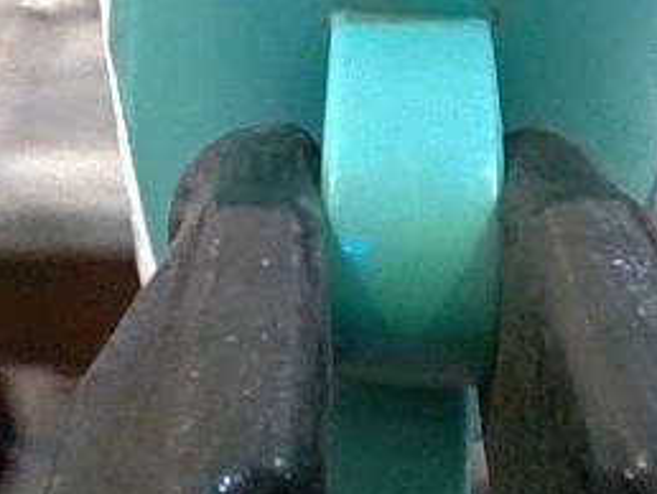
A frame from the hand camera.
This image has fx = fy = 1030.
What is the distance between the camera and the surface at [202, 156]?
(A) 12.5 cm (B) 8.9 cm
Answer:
(B)
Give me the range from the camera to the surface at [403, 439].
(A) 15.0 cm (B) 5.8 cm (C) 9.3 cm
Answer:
(C)
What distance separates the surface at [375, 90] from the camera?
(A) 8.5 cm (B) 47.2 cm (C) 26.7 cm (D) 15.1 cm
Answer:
(A)
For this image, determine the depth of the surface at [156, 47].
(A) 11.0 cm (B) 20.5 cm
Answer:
(A)
